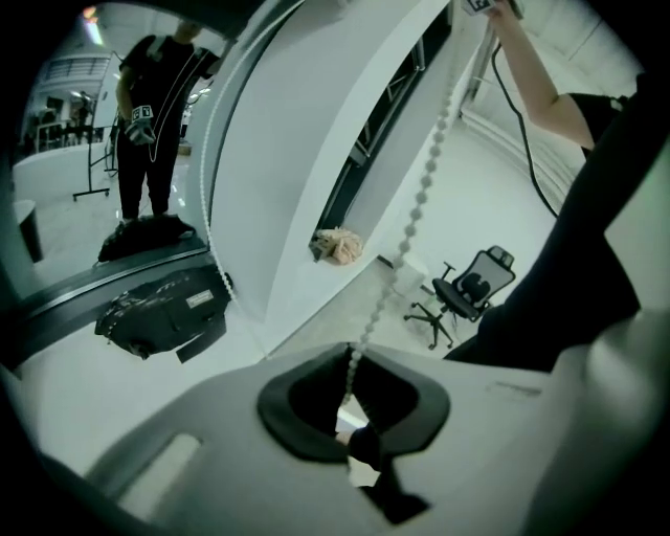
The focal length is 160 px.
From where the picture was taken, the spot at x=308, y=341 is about 917 millimetres away.
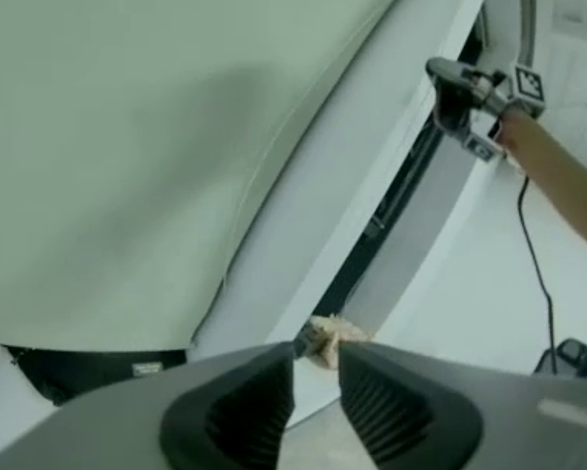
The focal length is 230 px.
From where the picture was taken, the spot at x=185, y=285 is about 404 millimetres away.
